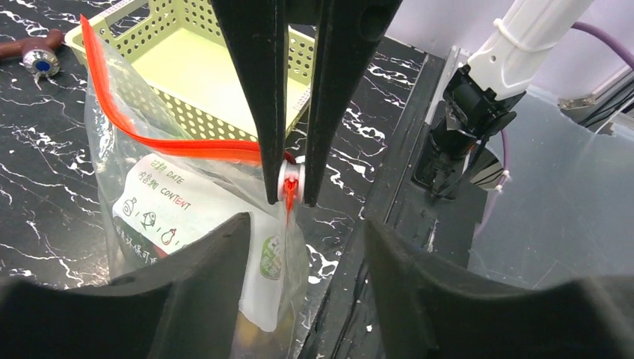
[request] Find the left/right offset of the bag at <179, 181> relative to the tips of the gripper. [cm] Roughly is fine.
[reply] That's 7 centimetres to the left.
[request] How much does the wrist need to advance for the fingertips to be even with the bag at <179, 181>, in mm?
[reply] About 34 millimetres.
